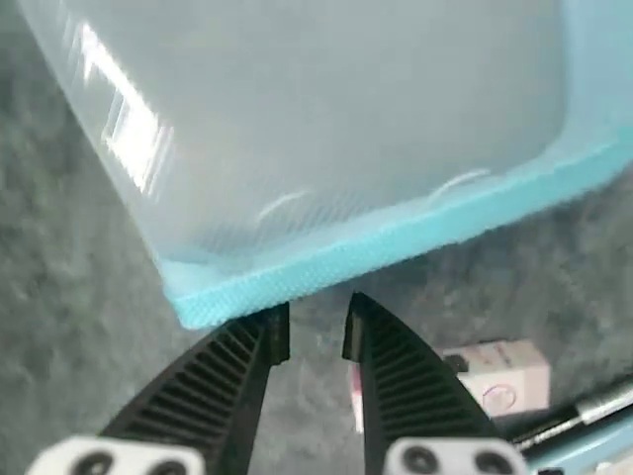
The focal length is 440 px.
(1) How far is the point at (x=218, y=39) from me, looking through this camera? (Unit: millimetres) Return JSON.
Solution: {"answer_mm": 114}
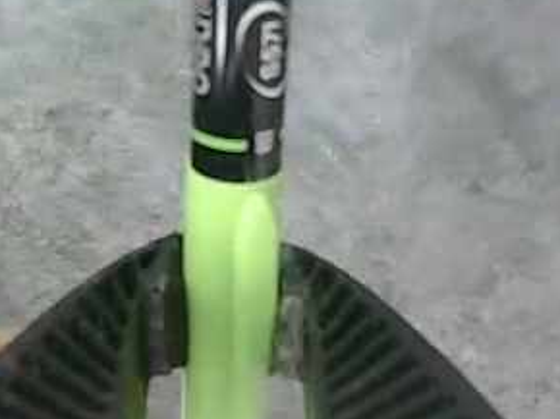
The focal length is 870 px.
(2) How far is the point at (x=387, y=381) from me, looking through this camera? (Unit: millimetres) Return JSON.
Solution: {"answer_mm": 104}
